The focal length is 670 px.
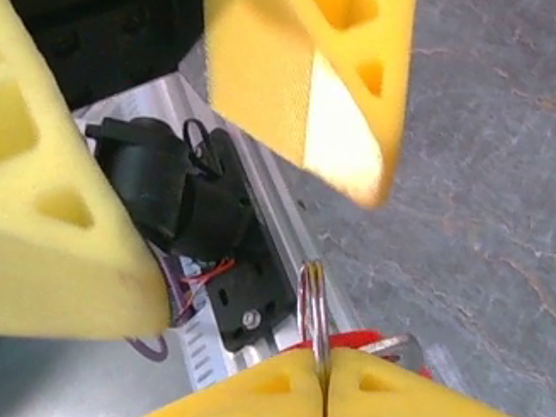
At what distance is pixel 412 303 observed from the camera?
43.2cm

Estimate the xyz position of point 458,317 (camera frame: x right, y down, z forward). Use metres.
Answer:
(0.110, 0.066, 0.408)

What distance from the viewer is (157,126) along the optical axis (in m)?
0.486

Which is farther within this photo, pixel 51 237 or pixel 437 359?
pixel 437 359

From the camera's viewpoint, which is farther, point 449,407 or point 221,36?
point 221,36

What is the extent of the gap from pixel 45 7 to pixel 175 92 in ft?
1.814

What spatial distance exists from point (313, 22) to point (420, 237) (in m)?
0.357

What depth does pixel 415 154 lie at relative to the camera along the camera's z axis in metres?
0.464

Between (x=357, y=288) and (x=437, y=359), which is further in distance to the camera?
(x=357, y=288)

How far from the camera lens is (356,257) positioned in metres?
0.472

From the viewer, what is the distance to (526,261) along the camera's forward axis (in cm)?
38.8

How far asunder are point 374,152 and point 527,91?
0.360 meters

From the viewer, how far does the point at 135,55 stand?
15.3 cm

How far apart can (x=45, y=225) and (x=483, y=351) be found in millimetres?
354

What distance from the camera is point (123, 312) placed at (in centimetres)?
8.5

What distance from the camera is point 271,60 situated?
0.114 m

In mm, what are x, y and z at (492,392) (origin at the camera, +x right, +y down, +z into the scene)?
(121, 103, 381)

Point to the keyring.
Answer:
(317,317)
